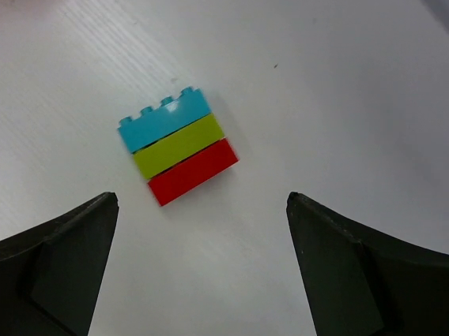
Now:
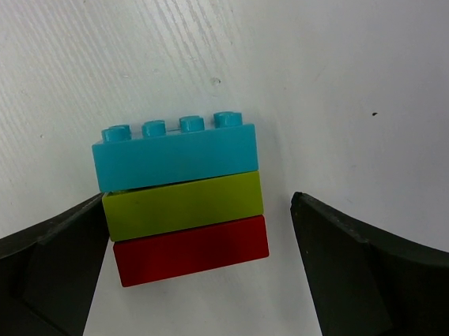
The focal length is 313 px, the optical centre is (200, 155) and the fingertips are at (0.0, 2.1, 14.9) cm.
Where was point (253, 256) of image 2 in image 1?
[230, 163]
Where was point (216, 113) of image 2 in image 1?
[179, 93]
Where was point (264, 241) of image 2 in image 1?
[232, 153]
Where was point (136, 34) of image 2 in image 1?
[119, 70]
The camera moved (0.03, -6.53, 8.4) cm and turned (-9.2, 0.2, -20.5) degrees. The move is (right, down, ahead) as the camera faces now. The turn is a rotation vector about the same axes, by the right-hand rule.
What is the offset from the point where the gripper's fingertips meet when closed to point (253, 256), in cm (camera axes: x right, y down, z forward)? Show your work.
In image 1: (230, 163)
Lens distortion: small
Corrected for the turn = (230, 163) rotated by (9.2, -0.2, 20.5) degrees = (233, 123)
Shift in y = 123 - 256 = -133 px
Pixels from centre = 123 - 155 = -32 px
Depth = (focal length · move down - pixels from centre · move ahead) / shift = (313 · (-6.53) - (-32) · 8.4) / (-133) = (-2043.89 - (-268.8)) / (-133) = -1775.09 / (-133) = 13.3 cm
Right of the camera = (x - centre x) · depth / focal length = (253 - 200) · 13.3 / 313 = 2.3 cm
Down from the camera = (y - centre y) · depth / focal length = (256 - 155) · 13.3 / 313 = 4.3 cm
From the fingertips = (right, down, depth) - fingertips = (2.3, 4.3, 13.3) - (0.0, 2.1, 14.9) = (2.3, 2.2, -1.6) cm
Is that point where the fingertips would close? maybe
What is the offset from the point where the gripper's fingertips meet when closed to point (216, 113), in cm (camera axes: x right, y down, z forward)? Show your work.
In image 1: (179, 93)
Lens distortion: small
Corrected for the turn = (179, 93) rotated by (9.2, -0.2, 20.5) degrees = (210, 36)
Shift in y = 36 - 113 = -77 px
Pixels from centre = 36 - 155 = -119 px
Depth = (focal length · move down - pixels from centre · move ahead) / shift = (313 · (-6.53) - (-119) · 8.4) / (-77) = (-2043.89 - (-999.6)) / (-77) = -1044.29 / (-77) = 13.6 cm
Right of the camera = (x - centre x) · depth / focal length = (216 - 200) · 13.6 / 313 = 0.7 cm
Down from the camera = (y - centre y) · depth / focal length = (113 - 155) · 13.6 / 313 = -1.8 cm
From the fingertips = (right, down, depth) - fingertips = (0.7, -1.8, 13.6) - (0.0, 2.1, 14.9) = (0.7, -3.9, -1.3) cm
Is that point where the fingertips would close? no
